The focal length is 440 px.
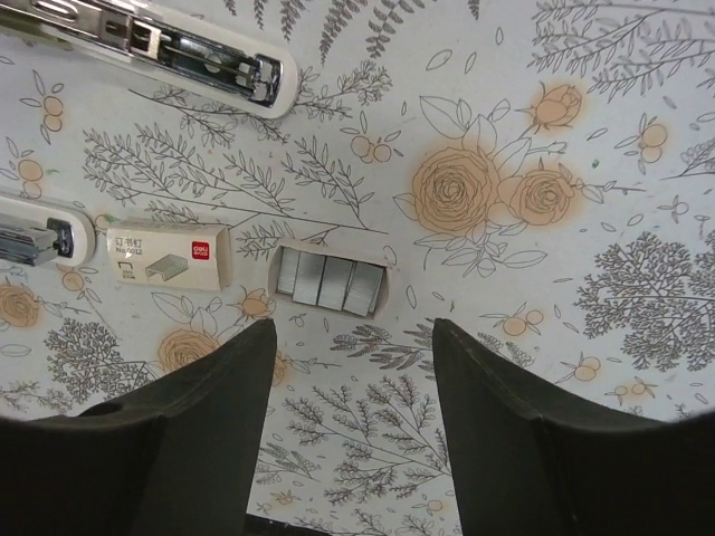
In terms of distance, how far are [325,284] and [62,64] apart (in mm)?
160

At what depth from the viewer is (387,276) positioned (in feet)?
0.710

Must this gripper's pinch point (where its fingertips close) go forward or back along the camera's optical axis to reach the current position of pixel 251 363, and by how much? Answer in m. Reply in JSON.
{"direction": "back", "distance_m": 0.036}

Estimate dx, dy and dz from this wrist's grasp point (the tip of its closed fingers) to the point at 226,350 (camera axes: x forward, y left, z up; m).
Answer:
(-0.037, 0.032, -0.001)

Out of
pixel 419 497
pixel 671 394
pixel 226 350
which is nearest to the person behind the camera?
pixel 226 350

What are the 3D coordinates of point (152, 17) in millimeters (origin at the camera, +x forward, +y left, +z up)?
(188, 89, 111)

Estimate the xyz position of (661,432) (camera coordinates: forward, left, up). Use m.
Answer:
(0.041, -0.029, -0.015)

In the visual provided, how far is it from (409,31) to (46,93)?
6.81 inches

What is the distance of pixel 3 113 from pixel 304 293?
171 mm

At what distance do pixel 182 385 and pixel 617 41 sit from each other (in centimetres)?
20.7

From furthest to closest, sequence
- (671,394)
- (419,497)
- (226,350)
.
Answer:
1. (419,497)
2. (671,394)
3. (226,350)

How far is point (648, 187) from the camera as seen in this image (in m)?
0.197

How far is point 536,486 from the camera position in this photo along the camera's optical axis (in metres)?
0.063

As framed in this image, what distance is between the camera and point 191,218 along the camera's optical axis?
8.73 inches

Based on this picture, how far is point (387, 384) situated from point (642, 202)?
15.5 centimetres

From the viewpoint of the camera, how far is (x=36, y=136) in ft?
0.704

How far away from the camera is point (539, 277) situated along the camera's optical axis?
0.216 metres

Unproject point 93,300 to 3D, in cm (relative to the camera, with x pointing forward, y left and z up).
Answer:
(24.3, 14.8, -1.6)

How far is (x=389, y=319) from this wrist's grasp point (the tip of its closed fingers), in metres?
0.084

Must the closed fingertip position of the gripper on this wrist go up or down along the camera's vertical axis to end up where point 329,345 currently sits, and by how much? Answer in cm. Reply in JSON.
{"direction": "down", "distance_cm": 2.0}

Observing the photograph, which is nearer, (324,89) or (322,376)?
(324,89)

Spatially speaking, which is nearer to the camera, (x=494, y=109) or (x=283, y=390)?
(x=494, y=109)

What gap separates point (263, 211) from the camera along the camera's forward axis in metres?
0.217

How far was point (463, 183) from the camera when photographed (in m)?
0.204

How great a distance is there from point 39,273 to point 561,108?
0.915ft

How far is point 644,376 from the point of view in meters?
0.229

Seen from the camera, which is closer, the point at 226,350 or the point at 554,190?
the point at 226,350
